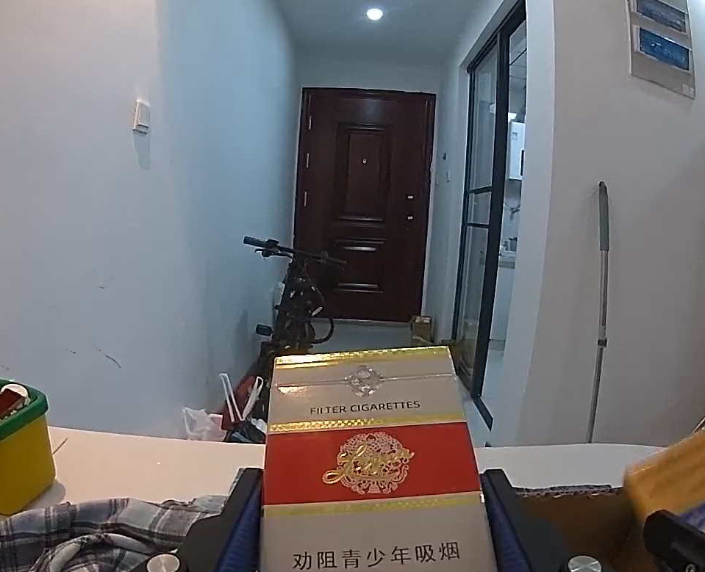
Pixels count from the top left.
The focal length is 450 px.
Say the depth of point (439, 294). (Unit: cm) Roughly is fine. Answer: 356cm
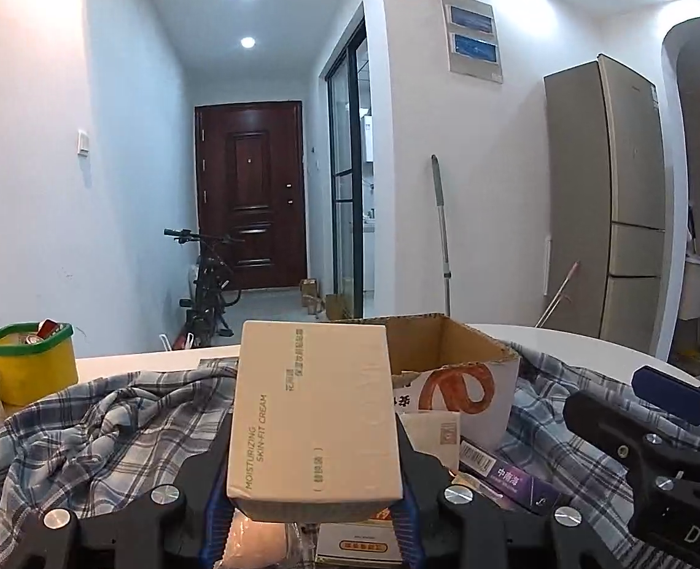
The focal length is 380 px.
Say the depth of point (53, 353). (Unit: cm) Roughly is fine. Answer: 35cm
